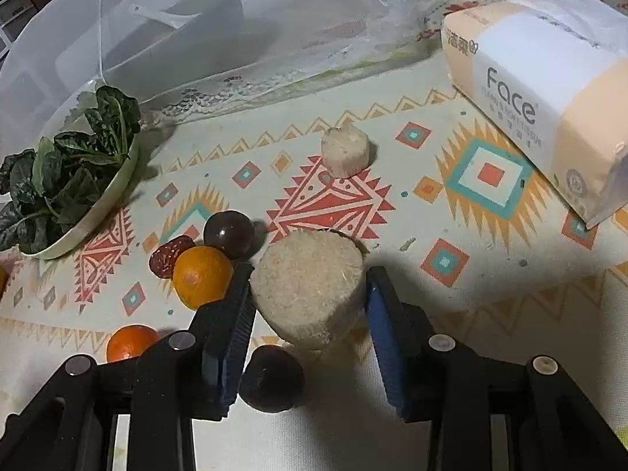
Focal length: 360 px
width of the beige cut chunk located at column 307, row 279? 0.037 m
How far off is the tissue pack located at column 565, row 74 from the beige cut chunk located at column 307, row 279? 0.136 m
